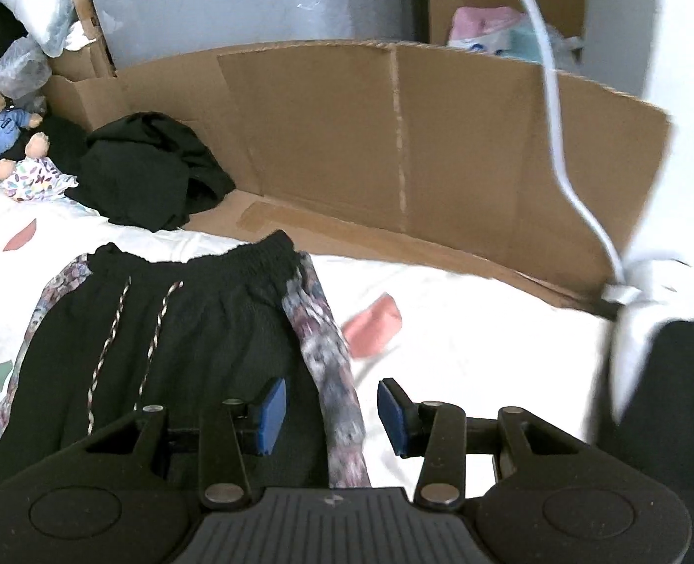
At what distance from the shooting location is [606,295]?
0.285m

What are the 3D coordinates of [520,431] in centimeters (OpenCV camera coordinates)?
(4.1, 3.5, 7.4)

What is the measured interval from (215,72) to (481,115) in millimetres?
324

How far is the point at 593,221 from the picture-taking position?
252 millimetres

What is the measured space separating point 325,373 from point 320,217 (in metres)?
0.243

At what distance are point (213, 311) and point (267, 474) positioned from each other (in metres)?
0.154

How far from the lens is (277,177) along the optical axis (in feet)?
1.501

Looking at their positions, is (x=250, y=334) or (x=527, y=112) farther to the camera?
(x=250, y=334)

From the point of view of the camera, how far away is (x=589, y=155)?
0.739ft

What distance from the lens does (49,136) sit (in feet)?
1.875

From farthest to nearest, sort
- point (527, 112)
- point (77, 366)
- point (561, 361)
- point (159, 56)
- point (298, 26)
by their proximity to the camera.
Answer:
1. point (159, 56)
2. point (298, 26)
3. point (77, 366)
4. point (561, 361)
5. point (527, 112)

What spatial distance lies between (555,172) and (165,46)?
537mm

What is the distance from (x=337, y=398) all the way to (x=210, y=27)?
0.468m

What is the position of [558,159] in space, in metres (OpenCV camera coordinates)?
(0.157, -0.092, 0.228)

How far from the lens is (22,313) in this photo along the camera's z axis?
0.381 metres

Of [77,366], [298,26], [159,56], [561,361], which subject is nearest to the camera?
[561,361]

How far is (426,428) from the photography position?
9.1cm

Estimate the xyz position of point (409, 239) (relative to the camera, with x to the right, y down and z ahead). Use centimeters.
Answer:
(7.0, -4.8, 40.8)

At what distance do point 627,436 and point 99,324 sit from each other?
1.591 feet

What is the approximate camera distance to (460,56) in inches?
9.19

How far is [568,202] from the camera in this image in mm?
266

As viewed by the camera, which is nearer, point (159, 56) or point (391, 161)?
point (391, 161)

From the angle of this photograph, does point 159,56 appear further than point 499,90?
Yes
